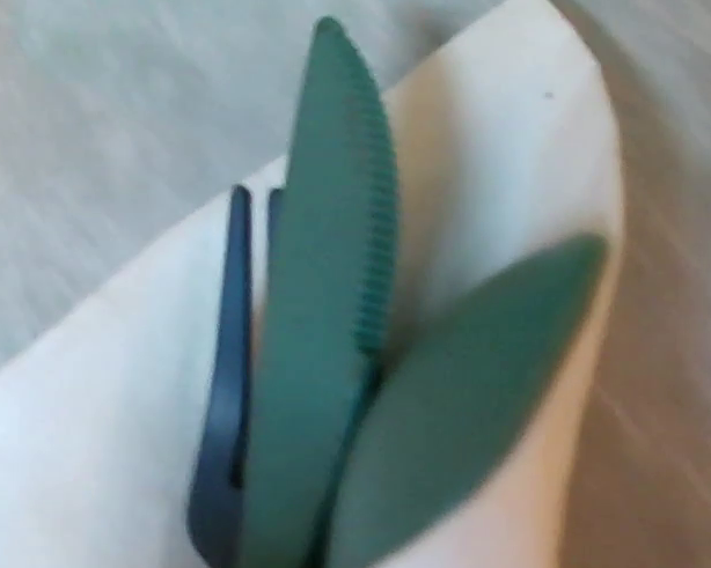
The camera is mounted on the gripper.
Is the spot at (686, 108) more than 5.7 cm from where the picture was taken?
yep

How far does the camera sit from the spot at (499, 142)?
Relative to the camera, the spot at (499, 142) sits at a depth of 9.3 cm.

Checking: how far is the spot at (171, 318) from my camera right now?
Relative to the camera, the spot at (171, 318) sits at a depth of 10.3 cm.

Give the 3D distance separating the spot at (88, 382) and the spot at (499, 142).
Going straight from the spot at (88, 382) to the spot at (499, 142) covers 6.3 cm.

